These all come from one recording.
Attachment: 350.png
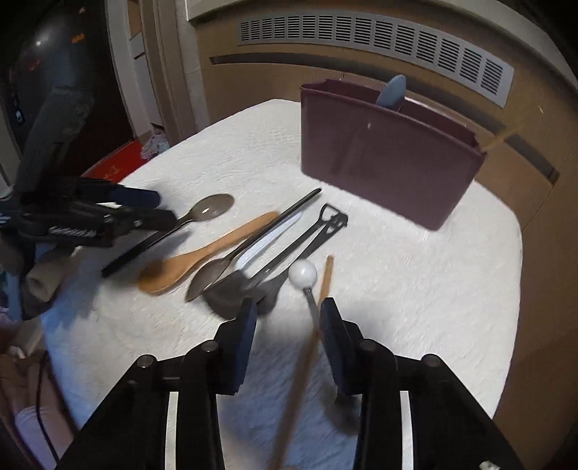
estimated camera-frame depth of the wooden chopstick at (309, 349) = 14.1 cm
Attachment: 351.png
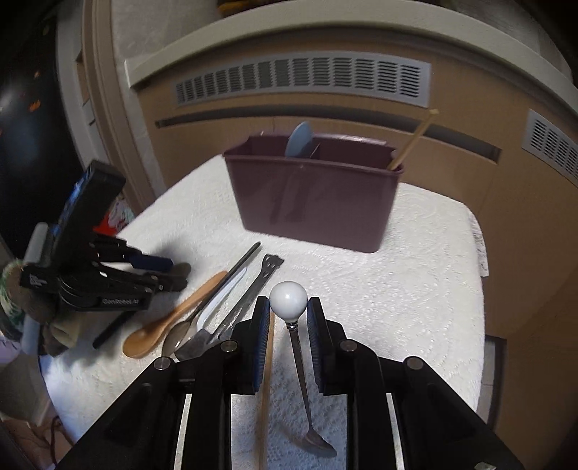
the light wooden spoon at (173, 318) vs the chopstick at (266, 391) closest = the chopstick
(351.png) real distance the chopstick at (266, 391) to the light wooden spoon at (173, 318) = 11.4 cm
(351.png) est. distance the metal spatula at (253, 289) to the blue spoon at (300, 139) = 15.1 cm
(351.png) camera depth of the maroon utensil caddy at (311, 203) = 22.1 cm
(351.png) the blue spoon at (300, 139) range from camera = 18.3 cm
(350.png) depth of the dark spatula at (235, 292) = 15.2 cm
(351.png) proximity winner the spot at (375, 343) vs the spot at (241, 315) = the spot at (375, 343)
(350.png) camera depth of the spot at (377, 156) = 18.2 cm
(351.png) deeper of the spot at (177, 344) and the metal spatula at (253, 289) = the metal spatula at (253, 289)
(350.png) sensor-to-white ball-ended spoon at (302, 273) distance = 16.3 cm
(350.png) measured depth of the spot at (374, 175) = 19.9 cm
